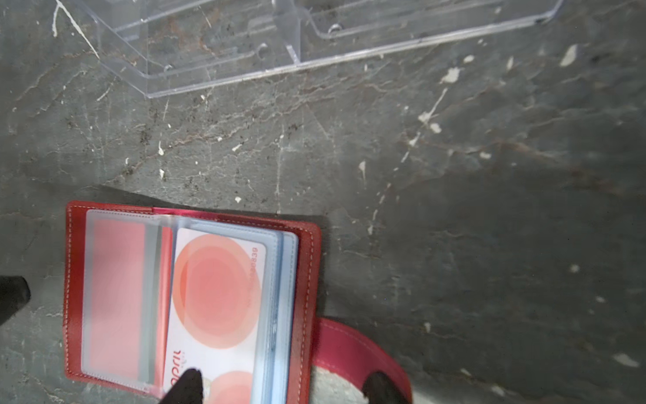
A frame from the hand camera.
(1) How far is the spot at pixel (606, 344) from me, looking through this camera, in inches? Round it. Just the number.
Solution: 4
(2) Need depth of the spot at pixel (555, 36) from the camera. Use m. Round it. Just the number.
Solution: 0.12
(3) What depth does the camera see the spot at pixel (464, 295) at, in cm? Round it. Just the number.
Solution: 12
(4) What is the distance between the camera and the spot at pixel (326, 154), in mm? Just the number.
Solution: 141
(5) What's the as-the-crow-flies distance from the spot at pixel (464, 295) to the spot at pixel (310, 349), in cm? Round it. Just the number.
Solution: 7
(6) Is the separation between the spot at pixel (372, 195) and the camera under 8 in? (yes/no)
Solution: Yes
